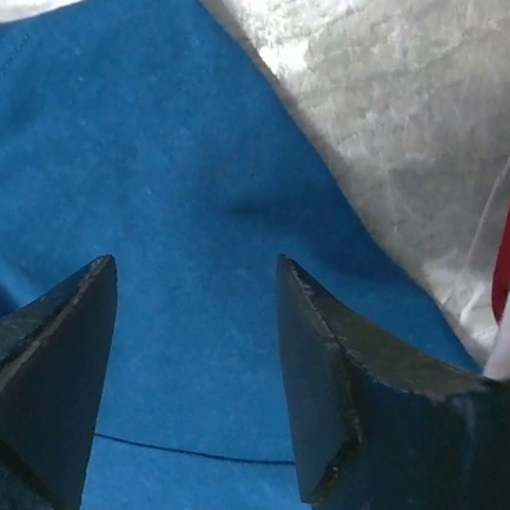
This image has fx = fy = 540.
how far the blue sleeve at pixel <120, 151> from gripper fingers From the fingertips, the distance to the blue sleeve at pixel <120, 151> comes to 4.9 cm.
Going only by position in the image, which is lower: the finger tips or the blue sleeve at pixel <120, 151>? In the image, the finger tips appear lower than the blue sleeve at pixel <120, 151>.
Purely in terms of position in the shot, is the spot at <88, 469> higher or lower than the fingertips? The spot at <88, 469> is lower in the shot.
